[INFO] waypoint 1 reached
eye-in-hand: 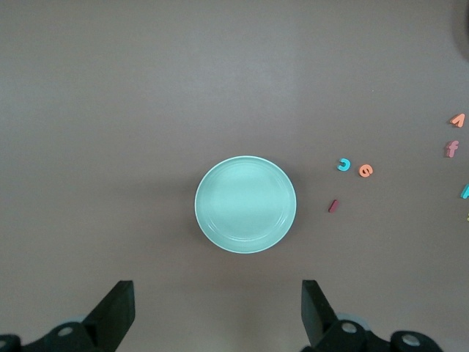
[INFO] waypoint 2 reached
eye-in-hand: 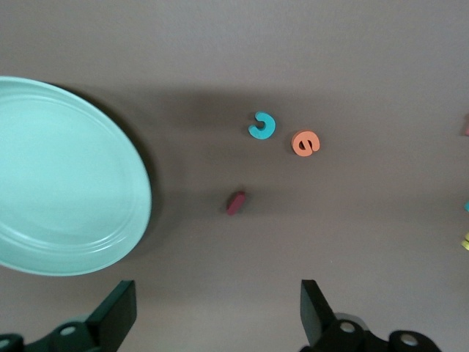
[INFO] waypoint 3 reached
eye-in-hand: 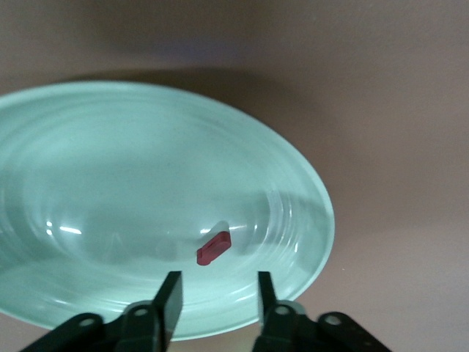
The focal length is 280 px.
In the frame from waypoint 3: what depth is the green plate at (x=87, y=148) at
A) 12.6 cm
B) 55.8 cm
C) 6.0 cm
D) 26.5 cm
A
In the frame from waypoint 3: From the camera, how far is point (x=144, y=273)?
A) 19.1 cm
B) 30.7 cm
A
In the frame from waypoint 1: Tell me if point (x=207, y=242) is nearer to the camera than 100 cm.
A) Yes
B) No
A
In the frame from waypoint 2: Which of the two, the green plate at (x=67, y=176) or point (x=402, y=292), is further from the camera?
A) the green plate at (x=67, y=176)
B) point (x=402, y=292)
B
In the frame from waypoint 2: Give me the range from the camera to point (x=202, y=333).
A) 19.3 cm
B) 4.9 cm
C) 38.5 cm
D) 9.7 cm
C
